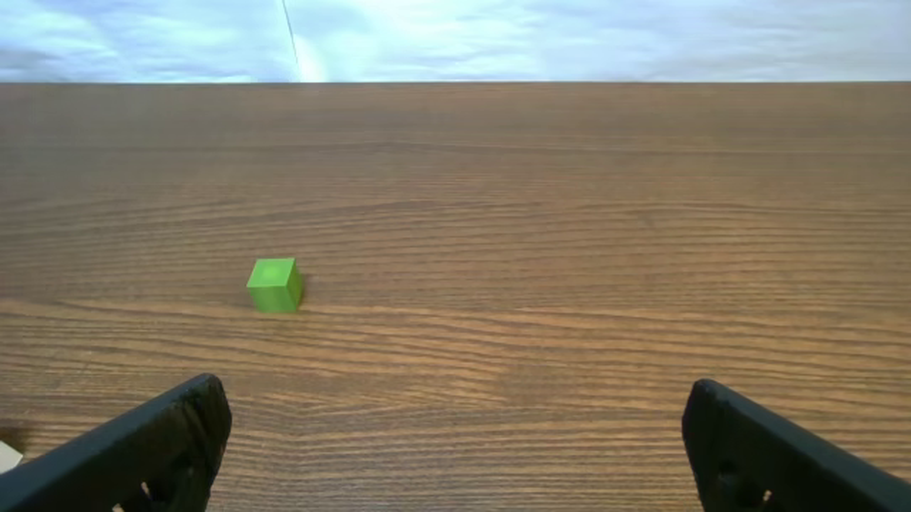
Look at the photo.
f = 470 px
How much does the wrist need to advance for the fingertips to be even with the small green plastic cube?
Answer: 18.9 cm
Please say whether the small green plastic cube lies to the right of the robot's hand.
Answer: no
